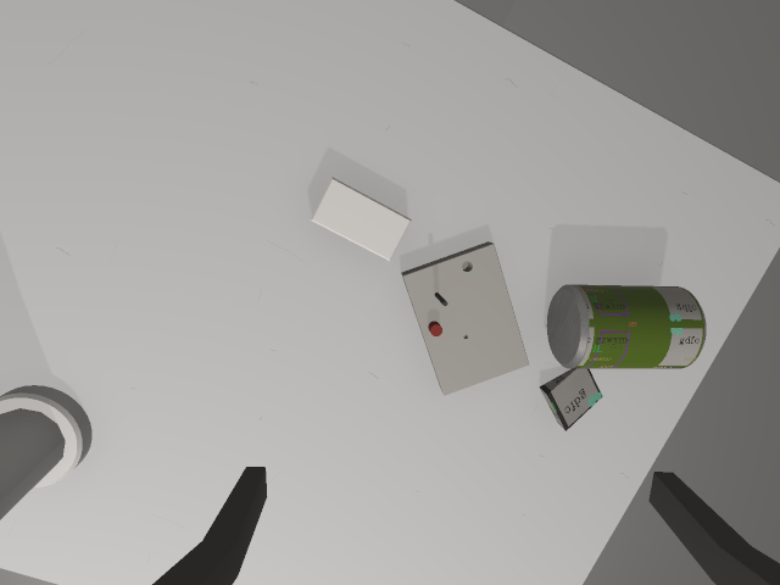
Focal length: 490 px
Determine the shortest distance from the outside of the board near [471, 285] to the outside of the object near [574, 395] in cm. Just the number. 3.5
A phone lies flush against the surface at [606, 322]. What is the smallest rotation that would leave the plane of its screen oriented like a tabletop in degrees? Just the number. 21
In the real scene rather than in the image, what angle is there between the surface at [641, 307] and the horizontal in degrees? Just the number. 41
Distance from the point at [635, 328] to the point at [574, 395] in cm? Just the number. 10.7
